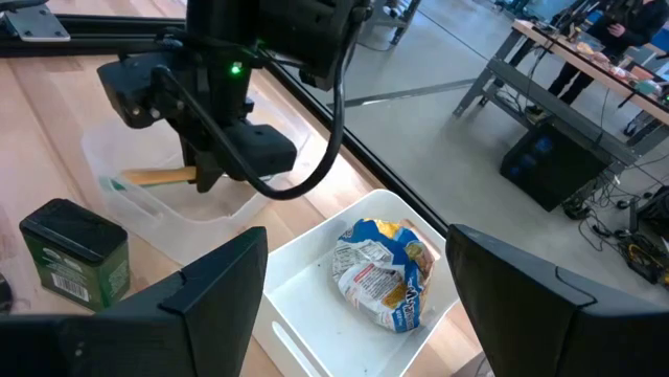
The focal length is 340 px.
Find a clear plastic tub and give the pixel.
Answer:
(168,209)

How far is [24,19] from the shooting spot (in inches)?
16.93

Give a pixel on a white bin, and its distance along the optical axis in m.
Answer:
(314, 251), 0.357 m

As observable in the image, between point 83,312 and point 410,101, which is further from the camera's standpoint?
point 410,101

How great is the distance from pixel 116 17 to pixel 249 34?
39.6cm

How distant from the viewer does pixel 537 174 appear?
7.762ft

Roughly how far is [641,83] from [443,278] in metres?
2.658

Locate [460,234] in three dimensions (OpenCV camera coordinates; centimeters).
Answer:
(3.7, 1.4, 9.9)

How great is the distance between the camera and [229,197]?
398 mm

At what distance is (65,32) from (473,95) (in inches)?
115.58

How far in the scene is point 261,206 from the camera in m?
0.407

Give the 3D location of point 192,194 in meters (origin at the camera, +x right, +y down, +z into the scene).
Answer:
(-0.157, 0.008, 0.382)

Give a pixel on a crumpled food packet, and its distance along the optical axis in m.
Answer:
(381, 274), 0.311 m

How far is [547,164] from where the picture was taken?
230.4 centimetres

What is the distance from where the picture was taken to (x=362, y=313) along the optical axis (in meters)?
0.355

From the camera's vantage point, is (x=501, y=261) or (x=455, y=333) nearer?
(x=501, y=261)

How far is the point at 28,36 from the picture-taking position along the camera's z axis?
1.359ft

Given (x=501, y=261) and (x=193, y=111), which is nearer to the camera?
(x=501, y=261)

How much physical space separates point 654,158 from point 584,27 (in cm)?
213.3

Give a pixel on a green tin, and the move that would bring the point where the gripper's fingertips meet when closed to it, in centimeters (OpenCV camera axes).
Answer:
[74,257], offset (-18.0, 2.7, 11.1)

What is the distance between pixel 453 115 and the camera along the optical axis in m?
2.952
